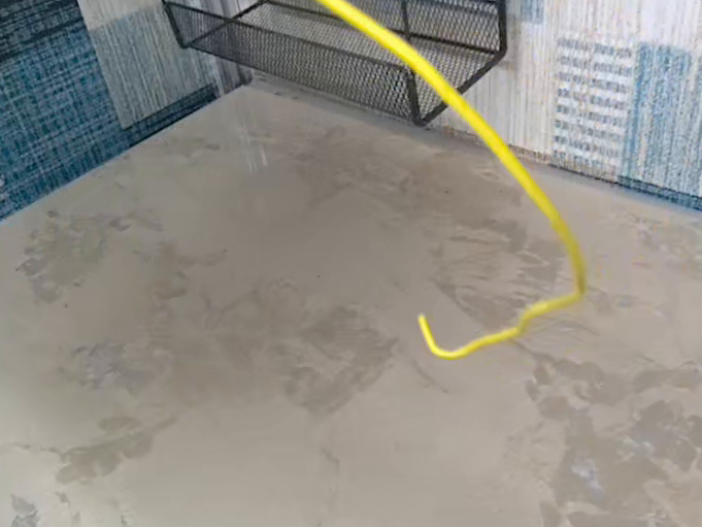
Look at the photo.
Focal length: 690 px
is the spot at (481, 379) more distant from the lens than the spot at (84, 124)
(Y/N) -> N
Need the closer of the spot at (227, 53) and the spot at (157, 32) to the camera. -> the spot at (227, 53)
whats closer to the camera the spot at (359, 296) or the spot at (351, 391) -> the spot at (351, 391)
